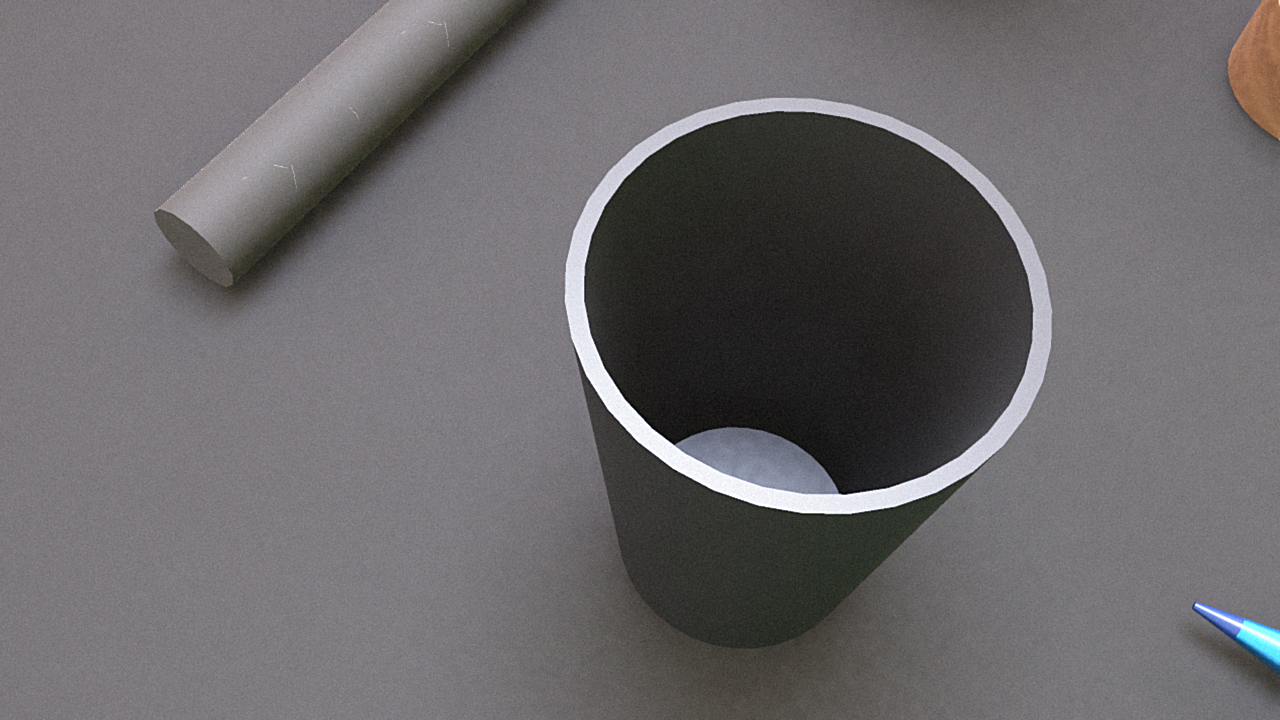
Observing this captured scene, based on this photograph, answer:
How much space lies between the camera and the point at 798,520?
202mm

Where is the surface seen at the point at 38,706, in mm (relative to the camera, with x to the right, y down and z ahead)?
(-126, 73, 283)

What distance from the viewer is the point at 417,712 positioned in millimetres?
286

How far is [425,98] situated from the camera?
35.6cm

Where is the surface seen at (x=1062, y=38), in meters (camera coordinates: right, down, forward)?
(0.122, -0.093, 0.388)

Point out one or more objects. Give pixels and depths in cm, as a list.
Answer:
- cup (794, 353): 29.1 cm

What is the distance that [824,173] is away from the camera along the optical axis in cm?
24.7

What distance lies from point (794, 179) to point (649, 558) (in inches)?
3.04

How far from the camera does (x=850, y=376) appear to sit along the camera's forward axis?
0.286 metres

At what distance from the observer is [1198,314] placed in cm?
34.4

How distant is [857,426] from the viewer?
293mm

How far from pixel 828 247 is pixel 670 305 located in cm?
3.3

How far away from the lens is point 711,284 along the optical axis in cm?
27.1

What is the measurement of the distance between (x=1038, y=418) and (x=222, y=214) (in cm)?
20.1

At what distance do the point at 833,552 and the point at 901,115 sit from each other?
18.4 centimetres

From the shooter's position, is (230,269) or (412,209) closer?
(230,269)

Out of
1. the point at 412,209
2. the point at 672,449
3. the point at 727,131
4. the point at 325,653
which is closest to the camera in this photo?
the point at 672,449

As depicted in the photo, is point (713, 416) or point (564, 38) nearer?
point (713, 416)
